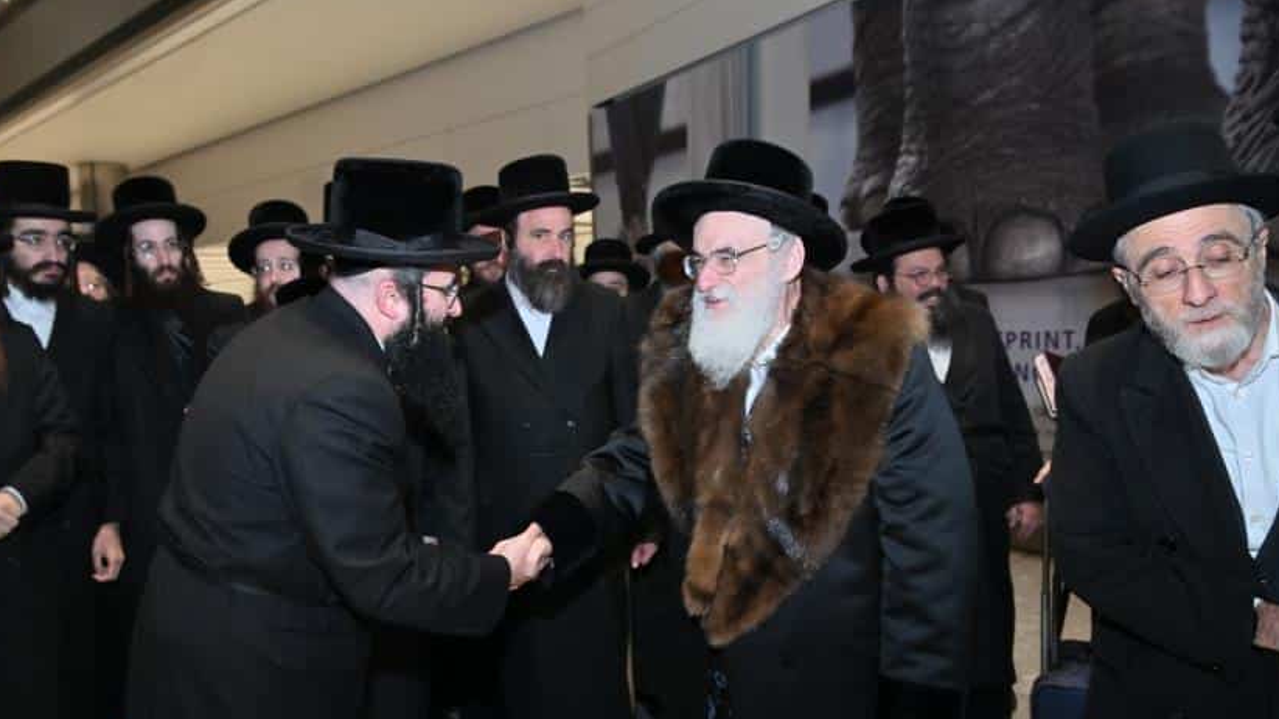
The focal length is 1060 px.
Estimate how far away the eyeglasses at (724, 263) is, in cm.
181.5
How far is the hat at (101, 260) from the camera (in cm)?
340.0
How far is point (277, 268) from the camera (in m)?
3.377
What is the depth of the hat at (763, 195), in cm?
184.0
